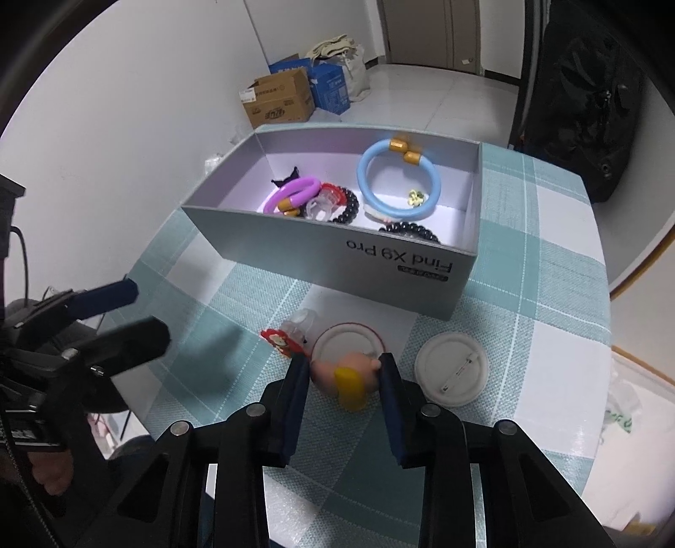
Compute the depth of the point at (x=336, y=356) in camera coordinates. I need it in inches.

Around 6 inches

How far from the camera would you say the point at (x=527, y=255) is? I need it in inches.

Around 6 inches

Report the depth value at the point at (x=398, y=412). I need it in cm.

Around 8 centimetres

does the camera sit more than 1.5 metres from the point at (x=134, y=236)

Nope

